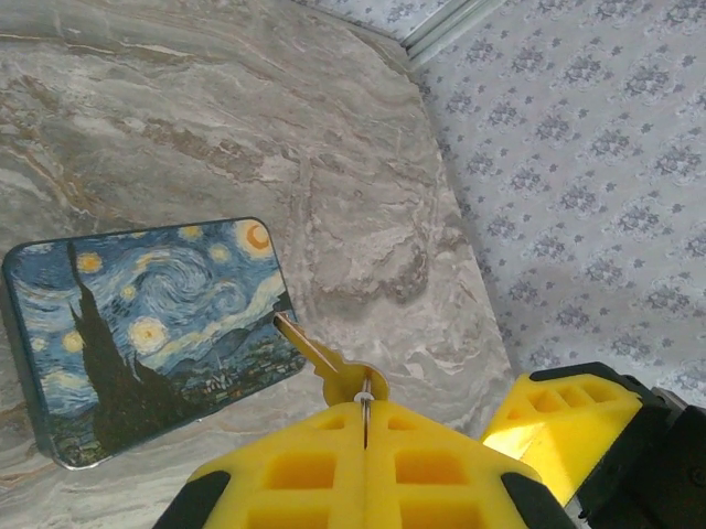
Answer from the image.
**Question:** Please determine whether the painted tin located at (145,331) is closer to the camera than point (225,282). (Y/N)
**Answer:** Y

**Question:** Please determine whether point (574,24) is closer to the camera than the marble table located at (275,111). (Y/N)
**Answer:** N

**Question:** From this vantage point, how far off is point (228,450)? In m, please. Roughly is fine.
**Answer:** From where the picture was taken, point (228,450) is about 0.36 m away.

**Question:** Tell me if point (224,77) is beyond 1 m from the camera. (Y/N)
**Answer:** N

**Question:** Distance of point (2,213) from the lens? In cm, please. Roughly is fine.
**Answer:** Along the camera's viewing axis, point (2,213) is 30 cm out.

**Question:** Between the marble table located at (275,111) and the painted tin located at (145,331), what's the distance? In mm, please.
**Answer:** In the real scene, the marble table located at (275,111) and the painted tin located at (145,331) are separated by 319 mm, point to point.

